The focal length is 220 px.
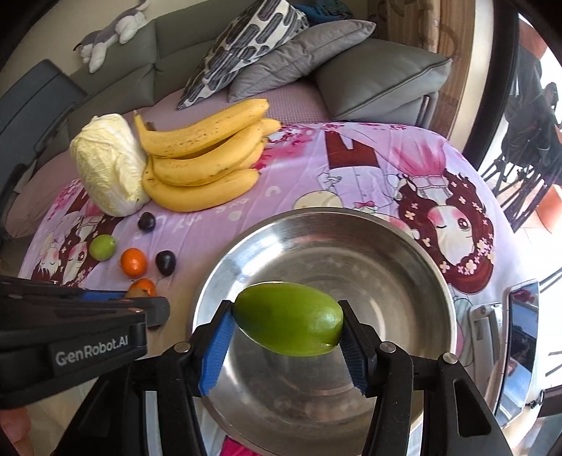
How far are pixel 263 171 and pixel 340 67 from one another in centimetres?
33.0

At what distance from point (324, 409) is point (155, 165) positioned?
1.084 ft

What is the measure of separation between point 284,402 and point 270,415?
0.02 metres

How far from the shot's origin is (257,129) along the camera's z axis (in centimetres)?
27.2

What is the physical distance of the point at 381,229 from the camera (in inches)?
7.79

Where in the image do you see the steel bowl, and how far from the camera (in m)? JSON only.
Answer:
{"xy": [404, 252], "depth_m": 0.186}

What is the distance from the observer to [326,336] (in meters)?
0.09

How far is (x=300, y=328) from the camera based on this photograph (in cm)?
8.7

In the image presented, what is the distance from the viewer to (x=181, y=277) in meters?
0.22

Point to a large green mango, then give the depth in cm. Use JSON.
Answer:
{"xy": [289, 318], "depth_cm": 8.8}

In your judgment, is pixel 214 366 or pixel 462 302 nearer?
pixel 214 366

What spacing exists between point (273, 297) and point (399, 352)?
5.9 cm

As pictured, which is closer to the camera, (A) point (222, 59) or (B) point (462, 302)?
(B) point (462, 302)

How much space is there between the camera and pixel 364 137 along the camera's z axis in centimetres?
34.4

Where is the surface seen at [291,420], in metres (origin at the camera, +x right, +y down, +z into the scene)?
(0.009, 0.156, 0.130)

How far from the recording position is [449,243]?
0.20 meters

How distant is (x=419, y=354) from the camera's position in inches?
5.61

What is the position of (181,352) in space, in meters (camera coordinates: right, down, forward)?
(-0.037, 0.045, 0.067)

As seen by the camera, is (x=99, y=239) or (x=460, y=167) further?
(x=460, y=167)
